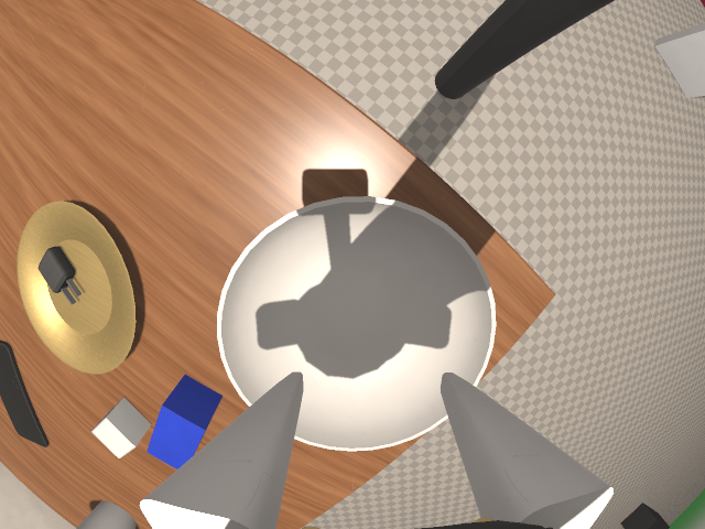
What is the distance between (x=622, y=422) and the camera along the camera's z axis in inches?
42.52

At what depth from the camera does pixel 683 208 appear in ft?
2.837

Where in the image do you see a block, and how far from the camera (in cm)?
(183, 422), 21.4 cm

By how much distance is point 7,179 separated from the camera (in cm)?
20.8

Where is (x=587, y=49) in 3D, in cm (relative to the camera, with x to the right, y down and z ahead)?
(74.2, -67.9, 73.7)

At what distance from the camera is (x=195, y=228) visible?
231 mm

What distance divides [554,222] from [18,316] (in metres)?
1.151

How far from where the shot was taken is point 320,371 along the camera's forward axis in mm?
251

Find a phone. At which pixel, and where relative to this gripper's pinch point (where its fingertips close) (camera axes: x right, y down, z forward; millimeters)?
(18, 399), offset (-435, 119, 112)

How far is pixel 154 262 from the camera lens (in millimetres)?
235

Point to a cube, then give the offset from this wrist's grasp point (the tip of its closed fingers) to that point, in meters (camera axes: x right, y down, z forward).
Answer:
[121, 428], offset (-0.219, 0.096, 0.090)

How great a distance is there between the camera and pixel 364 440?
225mm

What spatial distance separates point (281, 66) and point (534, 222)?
861mm

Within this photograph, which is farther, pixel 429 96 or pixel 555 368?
pixel 555 368

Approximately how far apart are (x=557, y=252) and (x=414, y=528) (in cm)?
124.9

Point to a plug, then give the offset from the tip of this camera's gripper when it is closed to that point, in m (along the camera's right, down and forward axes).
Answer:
(58,272), offset (-0.256, -0.046, 0.066)

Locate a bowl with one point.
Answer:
(357, 319)

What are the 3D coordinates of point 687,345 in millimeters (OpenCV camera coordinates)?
(1593, 384, 1016)

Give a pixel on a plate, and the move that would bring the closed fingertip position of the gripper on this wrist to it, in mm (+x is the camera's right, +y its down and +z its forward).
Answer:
[98, 279], offset (-224, -40, 87)

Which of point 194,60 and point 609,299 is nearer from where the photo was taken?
point 194,60

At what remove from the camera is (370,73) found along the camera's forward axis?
757mm

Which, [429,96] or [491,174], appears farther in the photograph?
[491,174]

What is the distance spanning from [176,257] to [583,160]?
1056 millimetres
